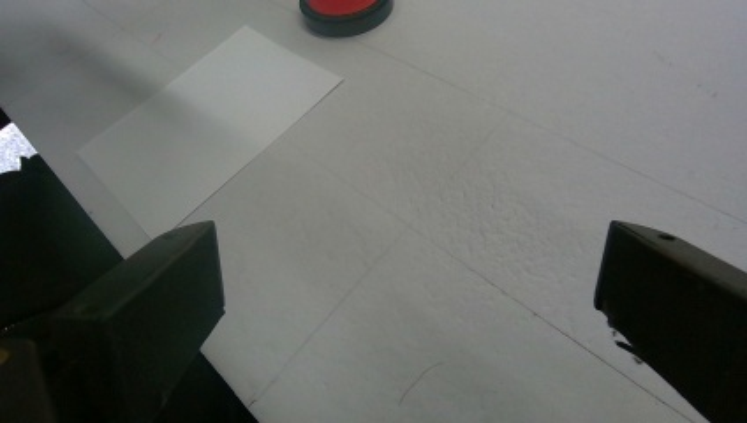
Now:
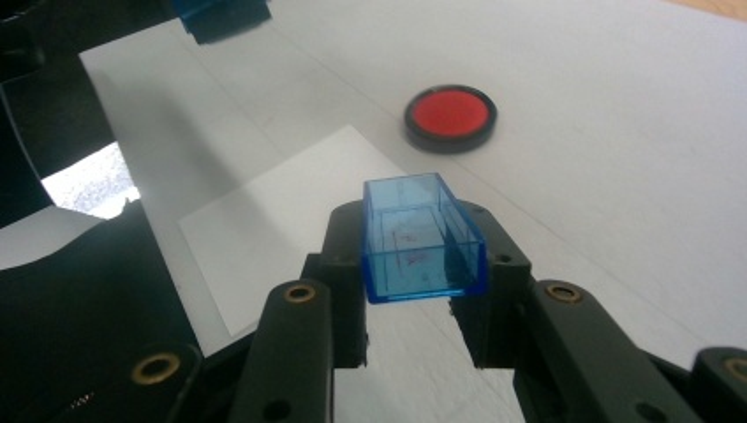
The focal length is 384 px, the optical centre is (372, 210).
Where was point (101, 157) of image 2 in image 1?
[0, 145]
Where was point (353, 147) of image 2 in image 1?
[252, 46]
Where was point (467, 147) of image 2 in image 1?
[369, 25]
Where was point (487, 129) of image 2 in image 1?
[383, 2]
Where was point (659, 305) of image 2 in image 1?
[555, 129]
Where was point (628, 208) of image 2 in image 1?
[523, 53]
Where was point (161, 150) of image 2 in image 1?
[41, 87]
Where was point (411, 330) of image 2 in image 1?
[332, 198]
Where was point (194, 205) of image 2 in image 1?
[92, 133]
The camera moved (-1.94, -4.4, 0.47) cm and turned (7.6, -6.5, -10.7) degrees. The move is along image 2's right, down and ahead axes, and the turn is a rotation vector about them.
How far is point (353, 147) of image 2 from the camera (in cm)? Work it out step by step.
Same point in image 1: (252, 46)
Lens distortion: small
Without the rotation = (252, 46) rotated by (-7.6, 6.5, 10.7) degrees = (328, 92)
Parallax in y = 92 - 147 = -55 px
Pixels from centre = 92 - 210 = -118 px
Depth = (focal length × move down - pixels from centre × move ahead) / parallax = (384 × (-4.4) - (-118) × 0.47) / (-55) = (-1689.6 - (-55.46)) / (-55) = -1634.14 / (-55) = 29.7 cm
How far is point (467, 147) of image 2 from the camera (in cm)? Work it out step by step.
Same point in image 1: (369, 25)
Lens distortion: small
Without the rotation = (369, 25) rotated by (-7.6, 6.5, 10.7) degrees = (440, 89)
Parallax in y = 89 - 147 = -58 px
Pixels from centre = 89 - 210 = -121 px
Depth = (focal length × move down - pixels from centre × move ahead) / parallax = (384 × (-4.4) - (-121) × 0.47) / (-58) = (-1689.6 - (-56.87)) / (-58) = -1632.73 / (-58) = 28.2 cm
